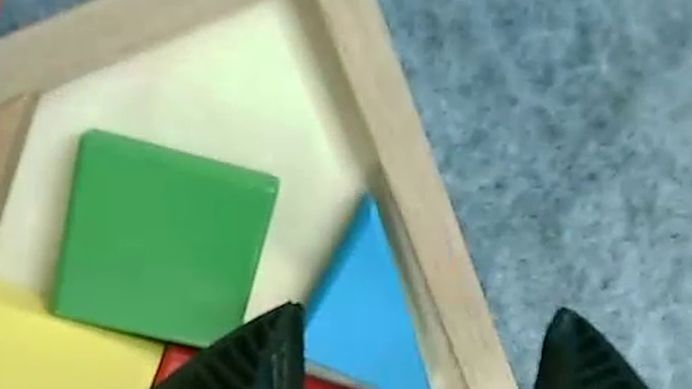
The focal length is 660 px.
<question>Slicing the image top to bottom at a point between the light blue triangle and the green square, would the light blue triangle be in the left or right half?</question>
<answer>Right.</answer>
<question>Would a line sliding down from the top of the photo reach the light blue triangle before the green square?</question>
<answer>No.</answer>
<question>If the green square swapped spots with whatever lies at the centre of the frame, would the centre item head right or left?</question>
<answer>Left.</answer>
